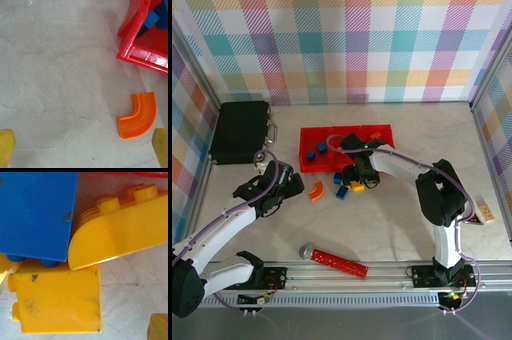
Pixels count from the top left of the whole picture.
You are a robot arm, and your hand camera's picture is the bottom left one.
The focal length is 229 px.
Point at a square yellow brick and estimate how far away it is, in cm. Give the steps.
Pixel: (57, 299)
Edge pixels: (16, 297), (101, 296)
Size in pixels = √((101 - 16)² + (297 - 296)²) = 85 px
Physical size ≈ 3.8 cm
Depth = focal length × physical size / size in pixels = 229 × 3.8 / 85 = 10.2 cm
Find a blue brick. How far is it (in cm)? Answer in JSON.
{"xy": [36, 211], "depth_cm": 9.4}
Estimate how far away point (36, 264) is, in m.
0.108
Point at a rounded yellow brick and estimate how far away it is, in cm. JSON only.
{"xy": [144, 226], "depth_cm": 9.2}
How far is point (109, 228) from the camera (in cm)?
9.3
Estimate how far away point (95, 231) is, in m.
0.094
